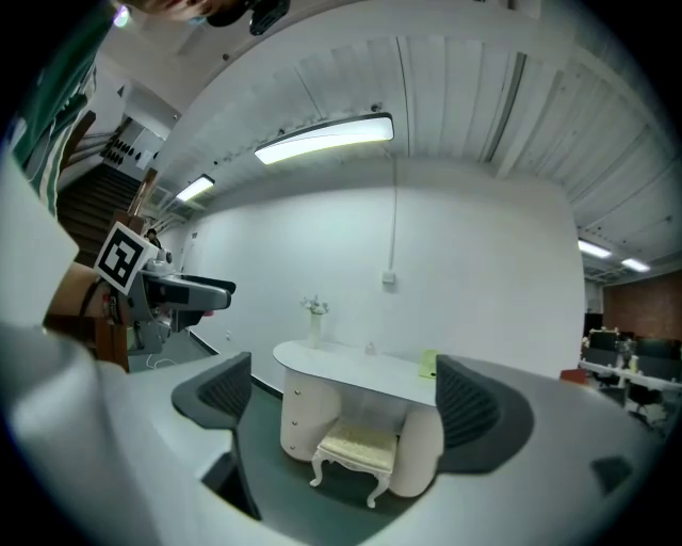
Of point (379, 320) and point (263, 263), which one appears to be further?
point (263, 263)

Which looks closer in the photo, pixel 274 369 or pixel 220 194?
pixel 274 369

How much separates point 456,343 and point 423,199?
1.159 m

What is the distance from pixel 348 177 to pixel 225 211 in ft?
6.993

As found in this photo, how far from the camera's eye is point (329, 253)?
1.410m

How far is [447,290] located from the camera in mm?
1039

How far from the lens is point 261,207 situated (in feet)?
6.163

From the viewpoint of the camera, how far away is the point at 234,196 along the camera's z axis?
7.243 feet

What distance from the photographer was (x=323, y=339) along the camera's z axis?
50.63 inches

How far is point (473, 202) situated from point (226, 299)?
164.6 cm

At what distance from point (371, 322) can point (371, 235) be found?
70.6cm

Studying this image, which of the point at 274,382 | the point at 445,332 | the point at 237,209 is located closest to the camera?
the point at 445,332

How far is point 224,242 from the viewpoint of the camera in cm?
204.7

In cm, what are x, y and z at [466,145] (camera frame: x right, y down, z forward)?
(111.5, -115.8, 100.3)

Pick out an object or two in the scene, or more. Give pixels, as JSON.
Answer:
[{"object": "stool", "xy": [358, 458]}]

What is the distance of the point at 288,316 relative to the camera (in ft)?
4.736

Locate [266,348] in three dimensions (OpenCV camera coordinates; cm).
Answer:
(-77.1, 75.9, 146.9)

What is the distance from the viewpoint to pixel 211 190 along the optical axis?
2281 millimetres
